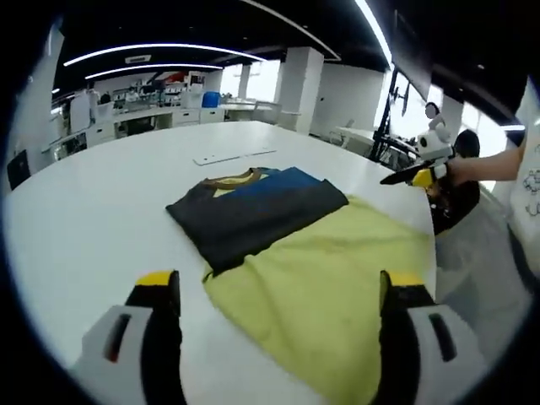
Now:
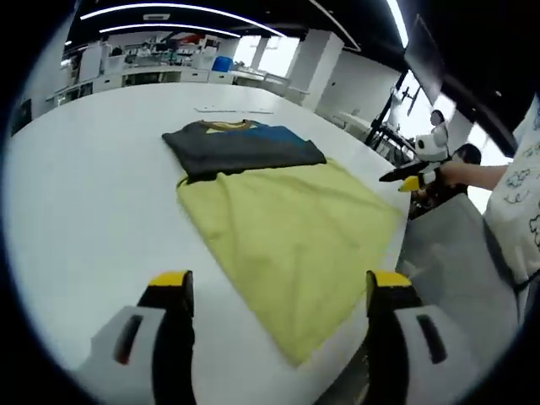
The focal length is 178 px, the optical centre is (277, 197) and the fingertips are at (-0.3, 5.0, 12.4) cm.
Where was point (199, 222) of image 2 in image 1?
[241, 323]
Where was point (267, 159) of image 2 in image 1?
[290, 219]
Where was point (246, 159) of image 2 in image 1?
[268, 226]
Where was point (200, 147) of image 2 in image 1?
[214, 223]
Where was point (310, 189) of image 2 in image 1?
[341, 245]
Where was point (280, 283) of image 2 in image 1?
[339, 366]
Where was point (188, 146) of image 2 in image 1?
[200, 223]
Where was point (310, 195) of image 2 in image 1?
[342, 253]
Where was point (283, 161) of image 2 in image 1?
[307, 217]
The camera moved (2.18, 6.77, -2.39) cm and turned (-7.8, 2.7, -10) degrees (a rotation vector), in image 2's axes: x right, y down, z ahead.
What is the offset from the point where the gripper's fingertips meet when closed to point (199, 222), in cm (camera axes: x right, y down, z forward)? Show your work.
In image 1: (241, 323)
Lens distortion: too large to triangulate
Depth by eye ≈ 17.3 cm
Right of the camera ≈ -8.2 cm
Down from the camera ≈ 2.6 cm
Offset = (right, down, depth) - fingertips = (-8.2, 2.6, 17.3) - (-0.3, 5.0, 12.4) = (-7.9, -2.4, 4.9) cm
Would closing now pinch that exact spot? no
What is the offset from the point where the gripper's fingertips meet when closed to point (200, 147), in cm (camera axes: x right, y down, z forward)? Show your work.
In image 1: (214, 223)
Lens distortion: too large to triangulate
Depth by eye ≈ 27.0 cm
Right of the camera ≈ -13.0 cm
Down from the camera ≈ -8.5 cm
Offset = (right, down, depth) - fingertips = (-13.0, -8.5, 27.0) - (-0.3, 5.0, 12.4) = (-12.7, -13.5, 14.6) cm
Would closing now pinch that exact spot? no
